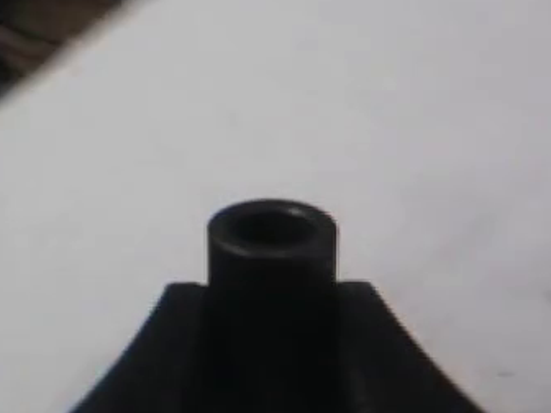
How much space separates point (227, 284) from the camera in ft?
0.348

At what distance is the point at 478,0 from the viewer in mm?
511

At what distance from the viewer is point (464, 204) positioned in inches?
17.84

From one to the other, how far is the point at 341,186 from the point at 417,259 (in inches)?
2.54

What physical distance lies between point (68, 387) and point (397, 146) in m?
0.234

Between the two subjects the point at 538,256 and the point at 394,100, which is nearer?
the point at 538,256

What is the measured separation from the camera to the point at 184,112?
21.09 inches

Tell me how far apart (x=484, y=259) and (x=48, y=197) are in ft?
0.922

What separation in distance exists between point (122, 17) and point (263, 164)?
0.183 meters

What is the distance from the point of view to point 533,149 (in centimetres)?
45.6

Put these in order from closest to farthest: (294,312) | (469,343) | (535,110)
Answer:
(294,312) < (469,343) < (535,110)

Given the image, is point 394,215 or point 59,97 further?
point 59,97

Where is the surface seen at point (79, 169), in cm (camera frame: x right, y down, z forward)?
(-13.1, -2.5, 53.9)

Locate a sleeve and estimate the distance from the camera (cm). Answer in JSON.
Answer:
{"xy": [269, 353], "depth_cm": 10.7}

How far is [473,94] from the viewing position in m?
0.482

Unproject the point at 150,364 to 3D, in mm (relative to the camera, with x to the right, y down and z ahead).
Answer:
(-14, 18, 94)

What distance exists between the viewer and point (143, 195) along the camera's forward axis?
51.5 cm

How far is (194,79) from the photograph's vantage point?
547 mm
